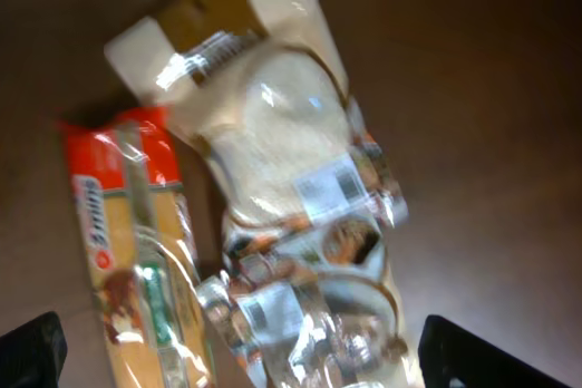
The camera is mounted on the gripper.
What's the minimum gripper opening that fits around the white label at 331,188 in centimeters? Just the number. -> 4.9
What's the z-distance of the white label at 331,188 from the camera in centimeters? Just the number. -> 28.3
